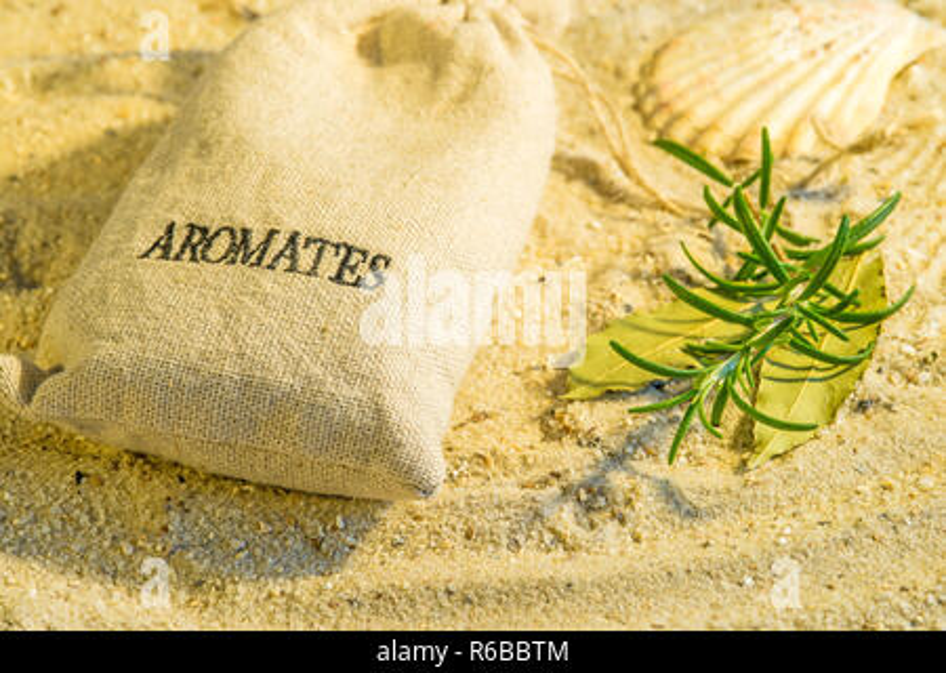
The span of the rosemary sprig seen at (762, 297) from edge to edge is 2 inches.
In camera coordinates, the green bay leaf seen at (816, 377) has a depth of 12 inches.
